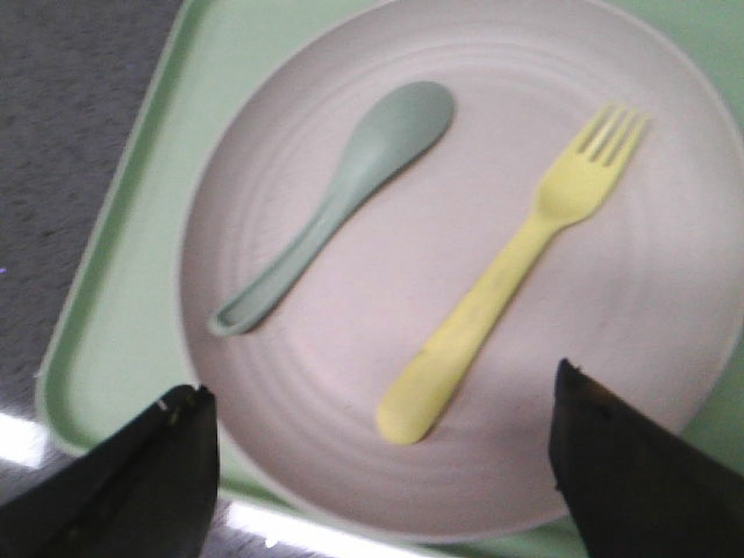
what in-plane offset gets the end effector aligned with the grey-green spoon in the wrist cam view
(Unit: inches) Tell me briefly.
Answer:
Shift 0.6 inches to the right and 1.7 inches up.
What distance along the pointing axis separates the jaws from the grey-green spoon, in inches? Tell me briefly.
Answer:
6.5 inches forward.
